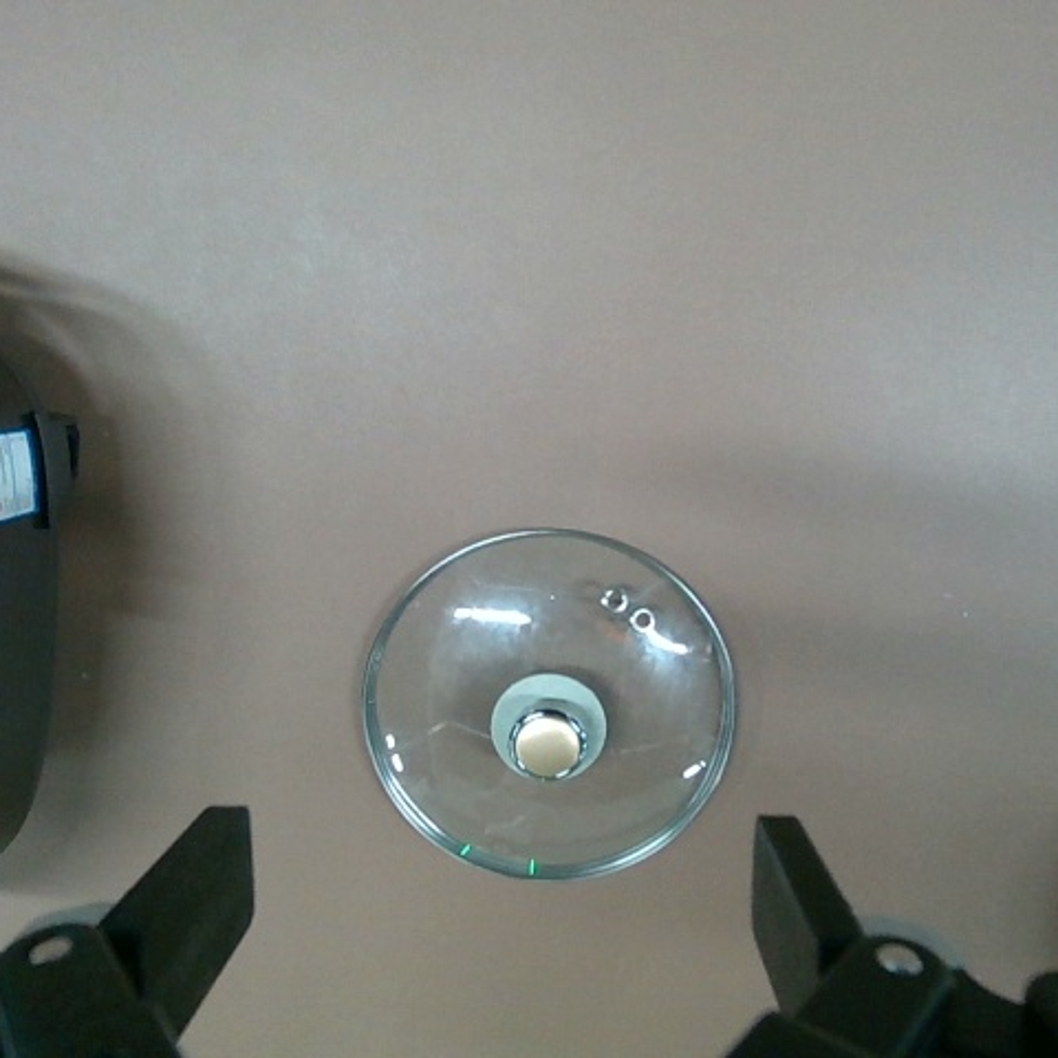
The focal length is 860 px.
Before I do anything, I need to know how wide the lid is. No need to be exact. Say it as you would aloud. Two hundred forty-one millimetres
